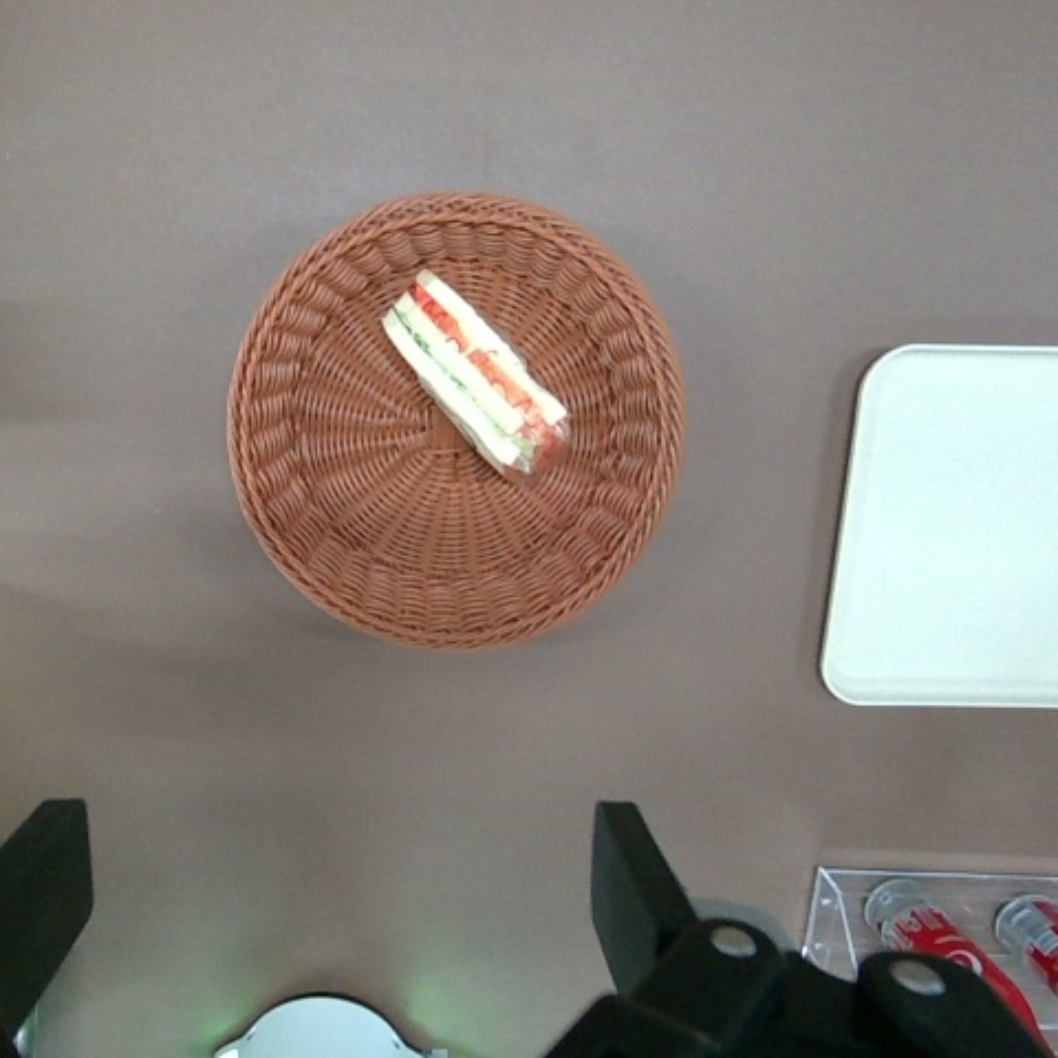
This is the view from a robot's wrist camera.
Would a positive result for the width of the sandwich at (x=474, y=378) minus the width of the basket at (x=340, y=505) indicate a calculation mistake? yes
To photograph it on a seamless paper sweep, which of the sandwich at (x=474, y=378) or the basket at (x=340, y=505) would need the shorter sheet? the sandwich
If every pixel's x were replaced by width minus x, which side would the tray at (x=979, y=530) land on, right or left? left
